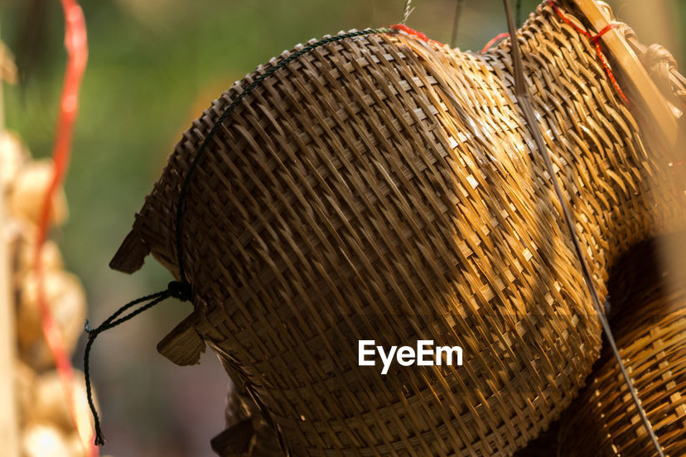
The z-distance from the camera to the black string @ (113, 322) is 56.3 centimetres.
